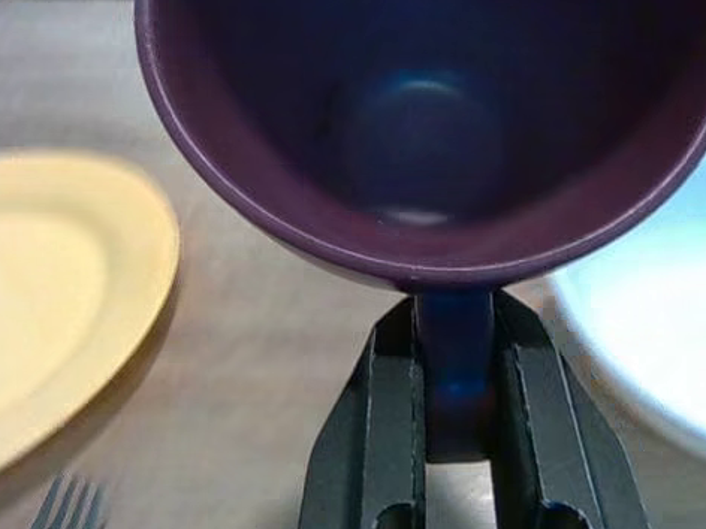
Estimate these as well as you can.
Give me the depth of the spot at pixel (126, 333). Answer in metres. Answer in JSON.
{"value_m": 0.235}
Camera distance of the spot at pixel (555, 172) (metres)? Answer in JSON.
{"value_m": 0.116}
Depth-wise, which is further back, the spot at pixel (97, 429) or the spot at pixel (688, 66)? Answer in JSON.
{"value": "spot at pixel (97, 429)"}
Does the gap between the lens and the spot at pixel (111, 455) exceed 0.4 m? Answer in JSON.
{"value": false}
how far between the spot at pixel (111, 455) and the spot at pixel (126, 333)
Answer in metres. Answer in JSON.
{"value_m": 0.043}
